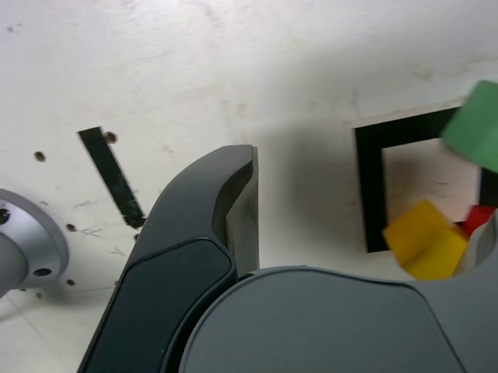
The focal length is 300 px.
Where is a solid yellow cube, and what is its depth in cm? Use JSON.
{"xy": [428, 242], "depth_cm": 18.6}
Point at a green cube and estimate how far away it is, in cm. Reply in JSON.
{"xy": [471, 132], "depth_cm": 18.2}
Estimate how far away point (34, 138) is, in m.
0.227
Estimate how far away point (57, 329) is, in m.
0.340
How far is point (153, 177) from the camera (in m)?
0.231
